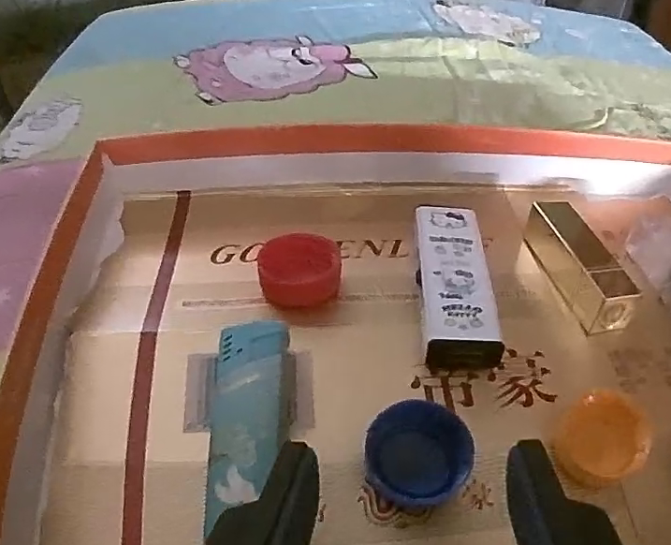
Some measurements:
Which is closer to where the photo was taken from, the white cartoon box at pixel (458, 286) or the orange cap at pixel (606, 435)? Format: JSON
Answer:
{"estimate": "orange cap"}
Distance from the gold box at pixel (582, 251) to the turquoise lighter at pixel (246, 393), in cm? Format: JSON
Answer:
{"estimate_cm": 13.2}
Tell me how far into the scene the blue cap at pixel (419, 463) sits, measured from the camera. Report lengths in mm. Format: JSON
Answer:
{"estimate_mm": 150}
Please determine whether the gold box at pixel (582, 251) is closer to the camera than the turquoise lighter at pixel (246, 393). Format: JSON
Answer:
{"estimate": false}
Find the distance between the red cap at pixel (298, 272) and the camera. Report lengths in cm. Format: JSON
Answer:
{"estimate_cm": 19.9}
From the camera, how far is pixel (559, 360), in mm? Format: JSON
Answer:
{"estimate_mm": 186}
